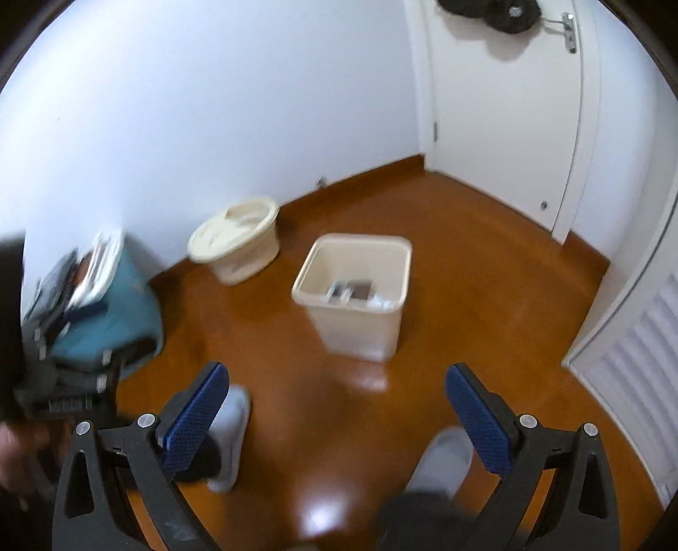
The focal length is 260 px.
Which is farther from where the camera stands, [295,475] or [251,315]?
[251,315]

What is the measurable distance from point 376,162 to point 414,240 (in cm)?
61.2

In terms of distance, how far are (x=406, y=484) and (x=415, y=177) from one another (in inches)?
58.37

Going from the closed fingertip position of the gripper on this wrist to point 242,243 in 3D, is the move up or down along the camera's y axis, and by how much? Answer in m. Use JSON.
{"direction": "up", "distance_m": 0.190}

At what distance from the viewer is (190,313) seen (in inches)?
35.83

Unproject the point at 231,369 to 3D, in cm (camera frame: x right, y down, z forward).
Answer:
(-31.3, 24.2, 71.5)

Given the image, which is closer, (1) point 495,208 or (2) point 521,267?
(2) point 521,267

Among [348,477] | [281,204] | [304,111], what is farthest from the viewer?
[281,204]

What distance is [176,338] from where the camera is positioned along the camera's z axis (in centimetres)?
82.9

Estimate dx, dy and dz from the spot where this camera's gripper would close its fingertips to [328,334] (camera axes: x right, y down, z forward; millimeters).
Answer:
(-22, 73, 494)

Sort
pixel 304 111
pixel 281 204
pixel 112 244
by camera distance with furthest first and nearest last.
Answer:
pixel 281 204 → pixel 304 111 → pixel 112 244

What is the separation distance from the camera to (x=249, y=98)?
0.819 metres

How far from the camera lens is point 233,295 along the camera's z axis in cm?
93.6

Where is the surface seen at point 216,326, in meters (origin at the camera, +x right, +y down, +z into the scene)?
(-0.419, 0.132, 0.842)

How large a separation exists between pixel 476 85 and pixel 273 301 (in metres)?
1.340

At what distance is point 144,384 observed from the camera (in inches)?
27.65

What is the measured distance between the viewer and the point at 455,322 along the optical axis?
709mm

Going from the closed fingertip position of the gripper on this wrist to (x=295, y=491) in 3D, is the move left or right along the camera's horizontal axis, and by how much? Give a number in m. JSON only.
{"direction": "left", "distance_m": 0.093}

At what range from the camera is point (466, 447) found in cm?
45.2

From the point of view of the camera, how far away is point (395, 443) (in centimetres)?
51.2

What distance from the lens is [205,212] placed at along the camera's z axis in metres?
1.016

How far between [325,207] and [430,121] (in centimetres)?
80.5

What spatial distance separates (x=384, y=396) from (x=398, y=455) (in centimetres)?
15.5

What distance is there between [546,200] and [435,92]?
0.801 meters

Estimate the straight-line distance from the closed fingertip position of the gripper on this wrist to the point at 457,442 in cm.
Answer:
52.3

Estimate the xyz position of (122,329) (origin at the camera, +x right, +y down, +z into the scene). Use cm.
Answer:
(-67.9, 13.1, 62.3)
